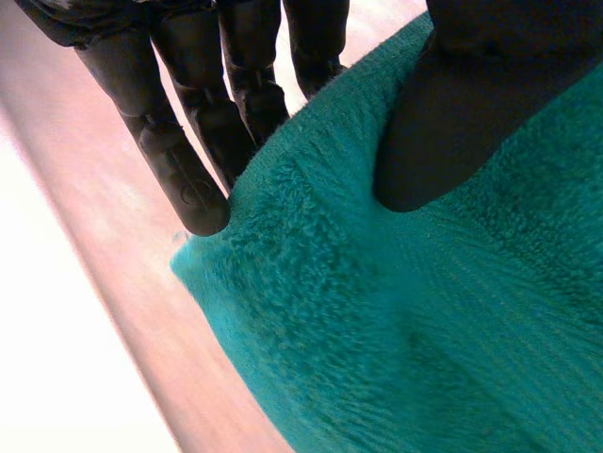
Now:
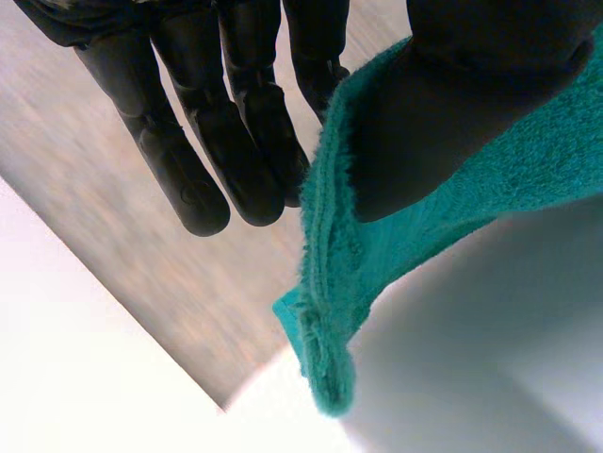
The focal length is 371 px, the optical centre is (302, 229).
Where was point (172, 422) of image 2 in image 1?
out of view
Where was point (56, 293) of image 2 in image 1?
out of view
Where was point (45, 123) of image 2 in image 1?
[205, 357]
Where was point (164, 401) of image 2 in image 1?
out of view
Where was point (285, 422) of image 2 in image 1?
out of view
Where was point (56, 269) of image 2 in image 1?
out of view
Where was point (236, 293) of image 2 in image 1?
out of view
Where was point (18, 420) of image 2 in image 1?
out of view
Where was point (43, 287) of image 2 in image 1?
out of view
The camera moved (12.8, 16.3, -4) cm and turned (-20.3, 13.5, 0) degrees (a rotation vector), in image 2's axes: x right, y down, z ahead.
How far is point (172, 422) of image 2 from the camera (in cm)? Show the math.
Same point in image 1: out of view, so can't triangulate
Estimated depth ≈ 48.5 cm
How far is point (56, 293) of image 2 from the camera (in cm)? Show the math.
Same point in image 1: out of view, so can't triangulate
Estimated depth ≈ 49.9 cm
